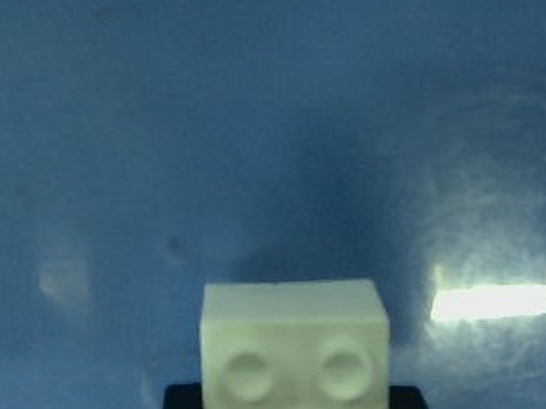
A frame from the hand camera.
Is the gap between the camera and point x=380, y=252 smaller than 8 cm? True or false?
False
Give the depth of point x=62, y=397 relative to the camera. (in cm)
17.1 cm
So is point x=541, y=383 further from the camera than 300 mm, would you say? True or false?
False
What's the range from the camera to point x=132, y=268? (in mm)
163 mm
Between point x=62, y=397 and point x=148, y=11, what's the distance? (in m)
0.080 m
